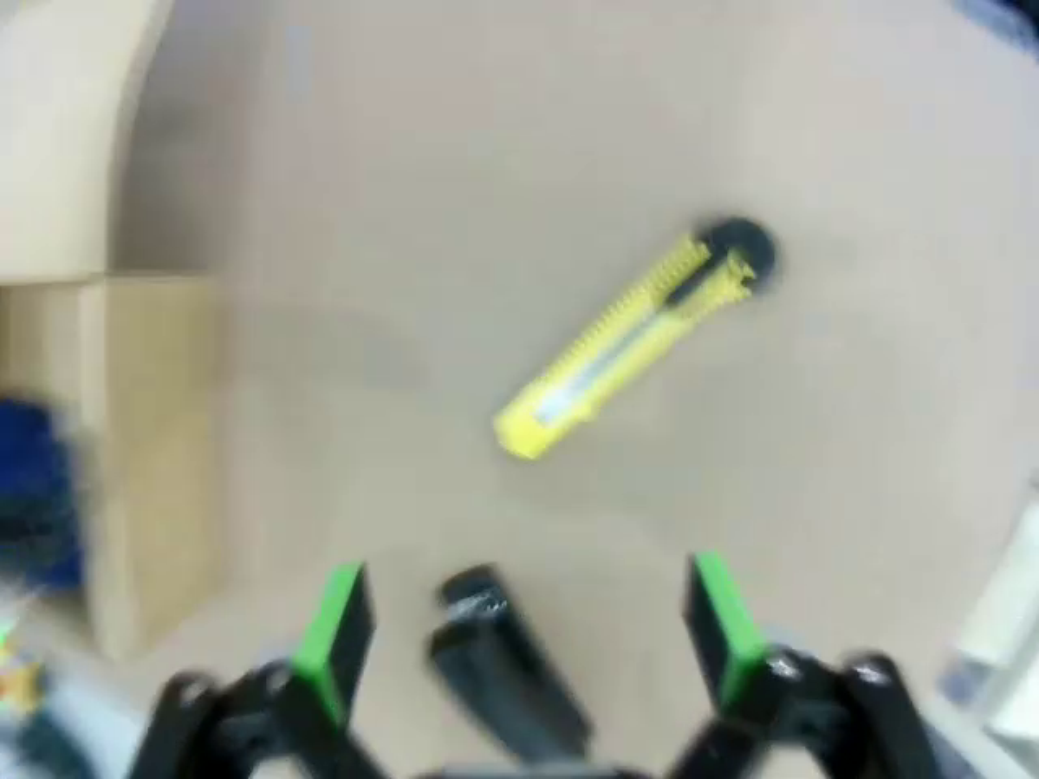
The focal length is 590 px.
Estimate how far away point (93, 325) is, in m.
0.21
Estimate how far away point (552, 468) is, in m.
0.26
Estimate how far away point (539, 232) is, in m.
0.24
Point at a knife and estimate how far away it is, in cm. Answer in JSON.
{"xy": [632, 341], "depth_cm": 24.7}
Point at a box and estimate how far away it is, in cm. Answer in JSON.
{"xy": [145, 437], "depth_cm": 23.9}
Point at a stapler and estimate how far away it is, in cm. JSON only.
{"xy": [505, 667], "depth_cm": 24.8}
